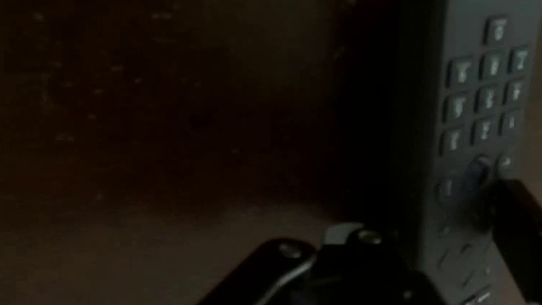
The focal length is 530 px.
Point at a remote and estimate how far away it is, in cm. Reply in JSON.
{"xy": [473, 3], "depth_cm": 13.5}
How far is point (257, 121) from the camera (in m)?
0.149
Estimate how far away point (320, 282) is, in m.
0.117
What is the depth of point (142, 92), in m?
0.133
